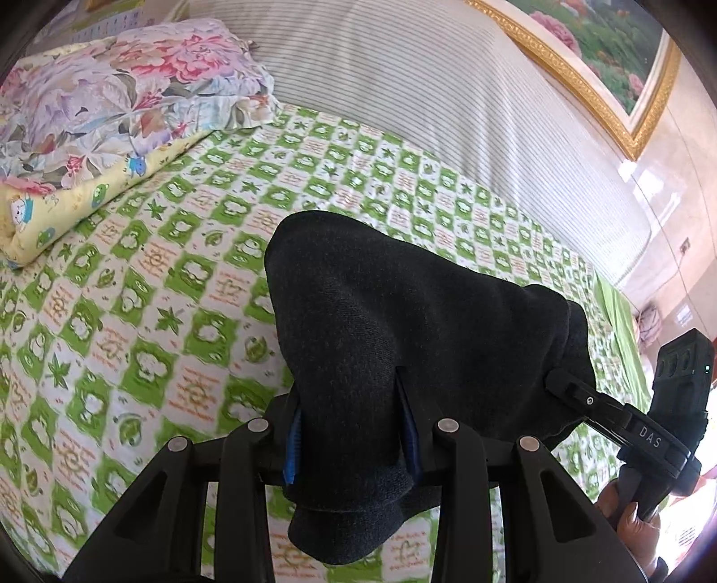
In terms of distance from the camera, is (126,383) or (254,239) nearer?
(126,383)

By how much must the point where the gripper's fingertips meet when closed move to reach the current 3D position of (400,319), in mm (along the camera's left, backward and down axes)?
(-23, -2, -26)

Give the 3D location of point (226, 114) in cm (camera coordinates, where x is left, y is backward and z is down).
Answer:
(18.9, -31.0, -27.7)

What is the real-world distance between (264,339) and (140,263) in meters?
0.14

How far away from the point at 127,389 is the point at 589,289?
858 mm

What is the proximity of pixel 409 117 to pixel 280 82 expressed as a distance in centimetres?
25.9

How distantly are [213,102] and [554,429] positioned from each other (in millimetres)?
513

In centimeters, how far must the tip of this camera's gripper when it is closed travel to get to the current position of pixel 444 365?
4.7

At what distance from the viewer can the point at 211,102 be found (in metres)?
0.28

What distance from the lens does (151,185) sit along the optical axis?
248 mm

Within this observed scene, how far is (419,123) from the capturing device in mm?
440

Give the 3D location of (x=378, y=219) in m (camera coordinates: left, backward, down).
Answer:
(-0.035, -0.360, -0.109)

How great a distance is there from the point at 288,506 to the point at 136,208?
0.32m

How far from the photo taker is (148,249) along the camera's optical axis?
207mm

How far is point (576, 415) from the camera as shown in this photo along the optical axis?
12.0 cm

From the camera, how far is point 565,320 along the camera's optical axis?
0.514 ft

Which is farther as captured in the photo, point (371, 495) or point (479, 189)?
point (479, 189)

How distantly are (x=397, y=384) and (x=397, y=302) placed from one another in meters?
0.04

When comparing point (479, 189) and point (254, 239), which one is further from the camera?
point (479, 189)

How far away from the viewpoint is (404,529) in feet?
0.49

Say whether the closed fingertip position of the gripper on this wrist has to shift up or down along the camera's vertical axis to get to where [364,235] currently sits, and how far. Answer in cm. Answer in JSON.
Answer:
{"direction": "up", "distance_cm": 7.6}

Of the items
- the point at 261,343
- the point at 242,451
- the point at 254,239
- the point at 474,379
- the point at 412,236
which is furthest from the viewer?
the point at 412,236

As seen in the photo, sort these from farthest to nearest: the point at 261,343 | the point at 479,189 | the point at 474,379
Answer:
the point at 479,189 → the point at 261,343 → the point at 474,379

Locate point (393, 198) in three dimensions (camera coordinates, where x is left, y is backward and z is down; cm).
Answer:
(-6.2, -40.0, -15.6)

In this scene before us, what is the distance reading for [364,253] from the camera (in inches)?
6.10

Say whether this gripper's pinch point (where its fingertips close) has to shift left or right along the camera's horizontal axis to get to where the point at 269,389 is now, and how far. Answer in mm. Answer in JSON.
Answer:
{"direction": "left", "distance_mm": 60}

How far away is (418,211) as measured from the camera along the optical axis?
1.333 feet
